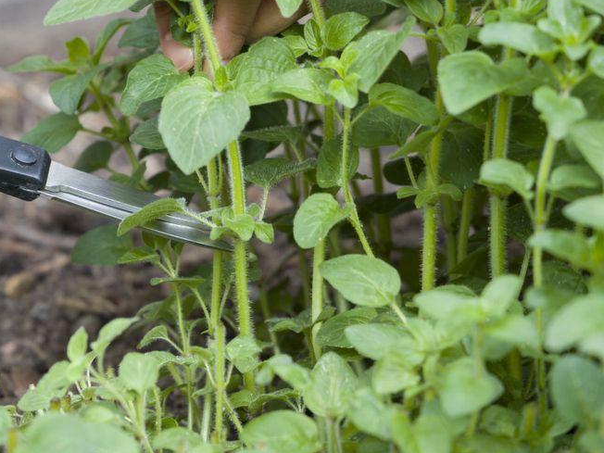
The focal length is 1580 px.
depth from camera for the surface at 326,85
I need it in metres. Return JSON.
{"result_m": 0.553}

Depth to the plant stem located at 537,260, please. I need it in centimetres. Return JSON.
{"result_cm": 51.7}

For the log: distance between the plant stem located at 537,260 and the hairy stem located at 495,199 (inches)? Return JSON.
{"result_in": 1.9}

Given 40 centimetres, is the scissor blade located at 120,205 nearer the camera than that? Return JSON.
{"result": false}

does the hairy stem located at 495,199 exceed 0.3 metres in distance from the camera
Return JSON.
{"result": true}

